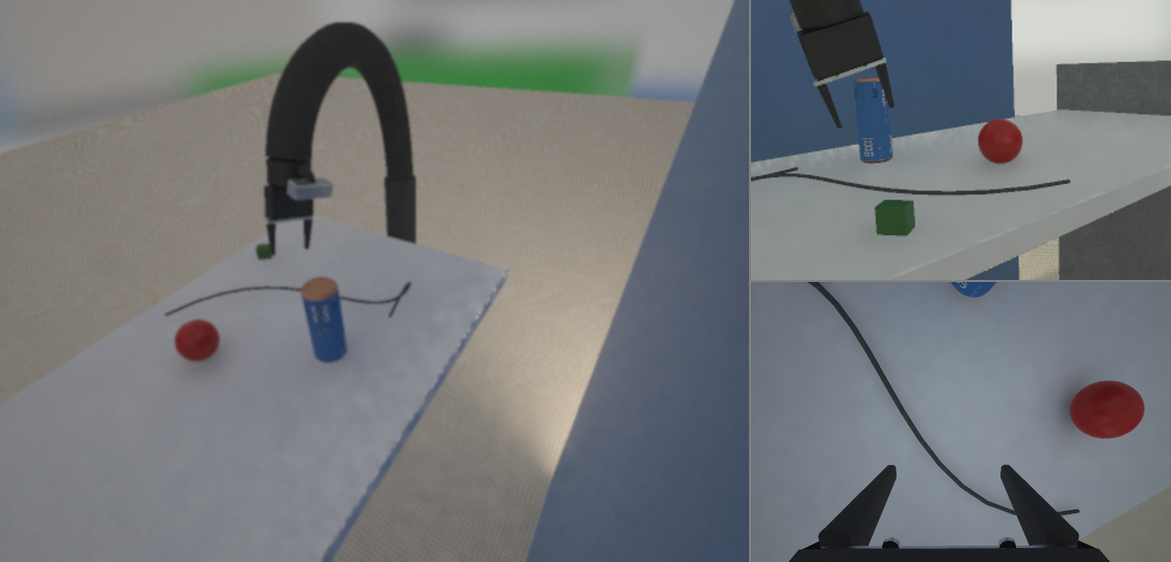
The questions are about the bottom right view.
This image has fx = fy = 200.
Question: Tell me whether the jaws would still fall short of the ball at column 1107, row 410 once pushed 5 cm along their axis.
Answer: Yes.

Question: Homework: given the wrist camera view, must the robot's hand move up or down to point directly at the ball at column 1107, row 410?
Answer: up

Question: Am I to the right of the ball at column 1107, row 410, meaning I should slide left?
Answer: No.

